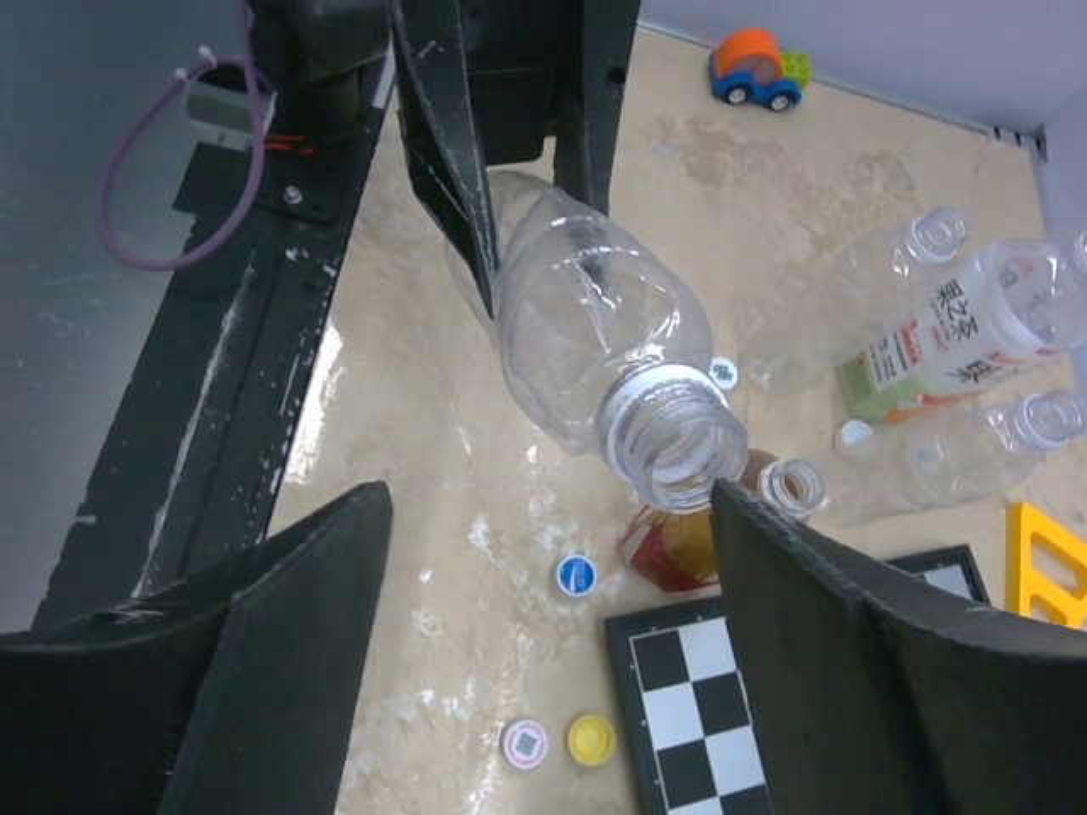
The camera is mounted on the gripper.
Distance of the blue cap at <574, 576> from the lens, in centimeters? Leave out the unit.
46.4

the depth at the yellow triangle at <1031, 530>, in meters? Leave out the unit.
0.565

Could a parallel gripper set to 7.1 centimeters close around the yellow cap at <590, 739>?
Yes

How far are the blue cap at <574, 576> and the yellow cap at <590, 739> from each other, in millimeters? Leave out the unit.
105

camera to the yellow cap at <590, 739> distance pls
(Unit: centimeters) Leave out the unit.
43.7

